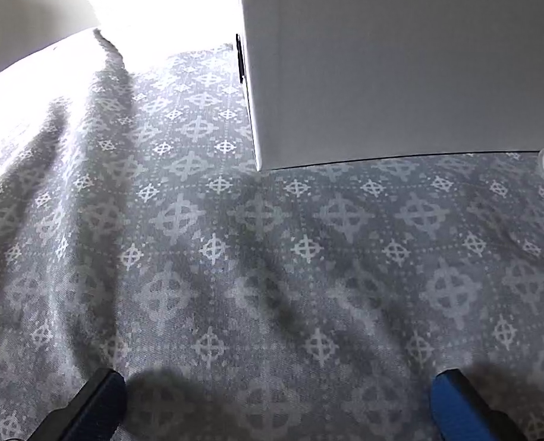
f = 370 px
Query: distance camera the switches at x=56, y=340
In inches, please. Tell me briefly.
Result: I can't tell, because I don't see any switches.
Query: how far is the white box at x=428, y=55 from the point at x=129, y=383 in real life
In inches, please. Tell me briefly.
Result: It comes to 7.0 inches.
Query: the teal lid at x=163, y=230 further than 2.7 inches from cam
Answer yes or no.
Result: I can't spot any teal lid.
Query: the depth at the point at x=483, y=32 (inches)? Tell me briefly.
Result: The point at x=483, y=32 sits about 5.1 inches away.
